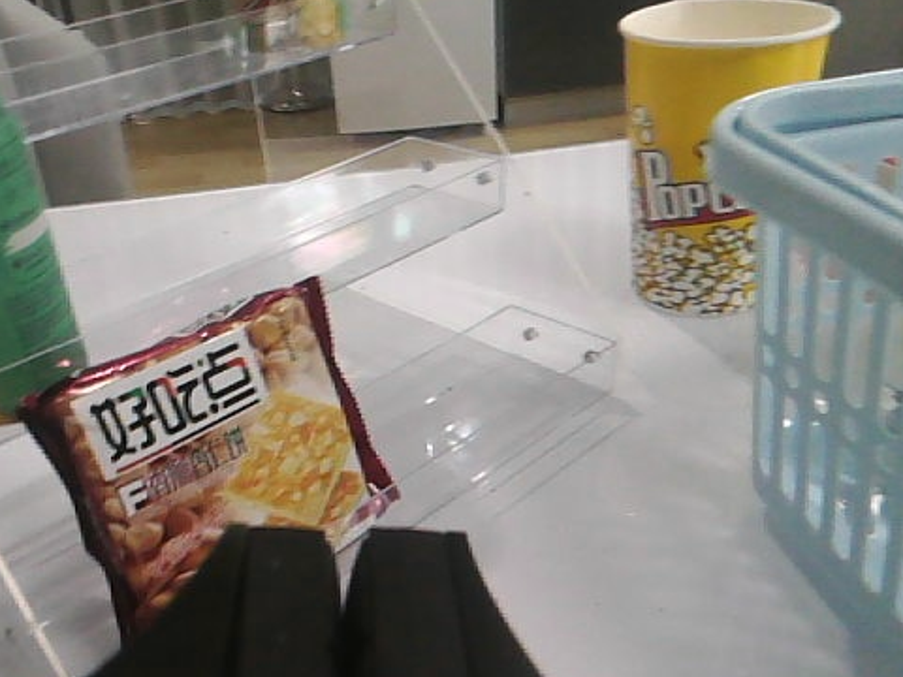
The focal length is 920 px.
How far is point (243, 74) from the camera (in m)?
0.487
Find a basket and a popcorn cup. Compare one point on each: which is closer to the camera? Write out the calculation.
Basket: at (858, 416), depth ≈ 33.2 cm
Popcorn cup: at (698, 51), depth ≈ 51.0 cm
Compare the depths: 33.2 < 51.0
Answer: basket
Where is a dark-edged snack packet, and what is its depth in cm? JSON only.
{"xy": [222, 425], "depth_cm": 38.5}
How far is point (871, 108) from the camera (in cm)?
38.8
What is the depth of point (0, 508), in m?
0.506
